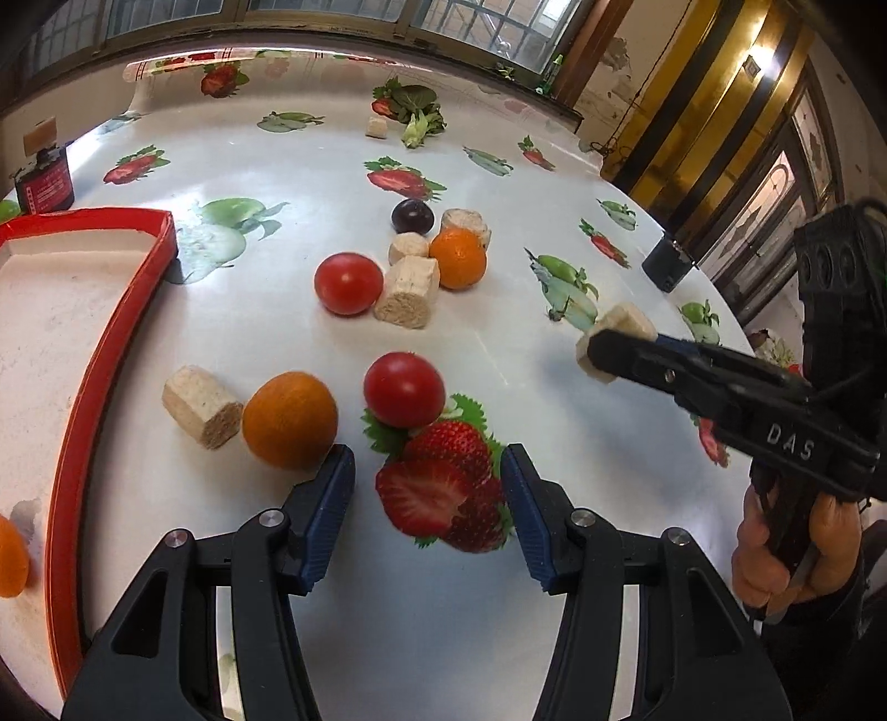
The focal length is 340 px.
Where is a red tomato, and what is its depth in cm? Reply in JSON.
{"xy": [346, 279], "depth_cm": 15.1}
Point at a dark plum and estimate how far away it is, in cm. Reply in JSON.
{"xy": [411, 216], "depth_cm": 21.1}
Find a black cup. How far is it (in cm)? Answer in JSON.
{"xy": [666, 264], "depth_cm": 34.9}
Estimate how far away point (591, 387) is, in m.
0.20
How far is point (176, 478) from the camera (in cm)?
9.8
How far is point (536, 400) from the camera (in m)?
0.18
